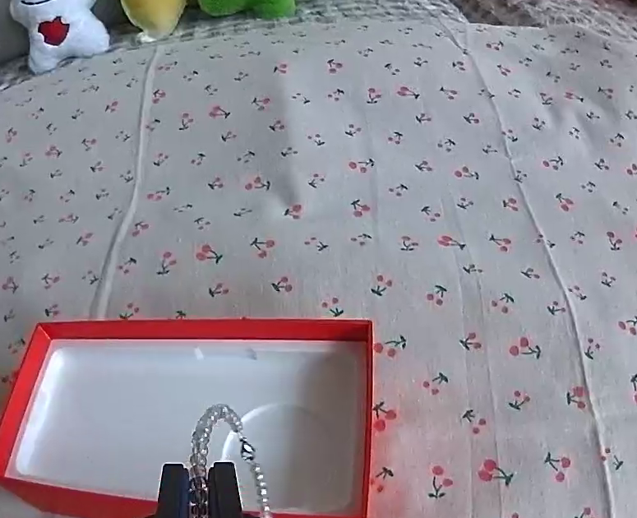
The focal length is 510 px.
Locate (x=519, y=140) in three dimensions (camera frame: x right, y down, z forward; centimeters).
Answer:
(16.5, -9.9, 38.2)

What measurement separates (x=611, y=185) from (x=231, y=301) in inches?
12.18

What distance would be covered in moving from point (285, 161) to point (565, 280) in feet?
0.697

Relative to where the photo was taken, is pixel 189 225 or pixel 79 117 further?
pixel 79 117

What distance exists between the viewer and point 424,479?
228 millimetres

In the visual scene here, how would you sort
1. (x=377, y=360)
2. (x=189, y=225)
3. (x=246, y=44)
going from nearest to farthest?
(x=377, y=360), (x=189, y=225), (x=246, y=44)

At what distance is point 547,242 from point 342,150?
0.536 feet

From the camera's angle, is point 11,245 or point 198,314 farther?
point 11,245

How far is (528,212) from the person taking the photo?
34.4cm

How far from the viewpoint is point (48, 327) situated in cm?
24.5

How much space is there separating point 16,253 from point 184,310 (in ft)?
0.539

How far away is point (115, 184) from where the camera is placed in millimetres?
391

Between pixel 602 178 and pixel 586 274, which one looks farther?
pixel 602 178

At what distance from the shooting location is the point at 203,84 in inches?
16.77

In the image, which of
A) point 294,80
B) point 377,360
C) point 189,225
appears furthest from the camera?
point 294,80

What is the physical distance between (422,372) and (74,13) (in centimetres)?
57.9

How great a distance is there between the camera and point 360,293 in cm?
29.7

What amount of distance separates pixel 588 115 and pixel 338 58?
0.224 metres

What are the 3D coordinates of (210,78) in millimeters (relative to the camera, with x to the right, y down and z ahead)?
(-89, -164, 429)

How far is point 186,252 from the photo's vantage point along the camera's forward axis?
32.7cm

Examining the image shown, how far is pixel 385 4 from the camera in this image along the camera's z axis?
57.3cm

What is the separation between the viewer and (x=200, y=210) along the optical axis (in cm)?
35.6

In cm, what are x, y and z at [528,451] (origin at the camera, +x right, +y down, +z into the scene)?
(11.2, 9.1, 23.1)
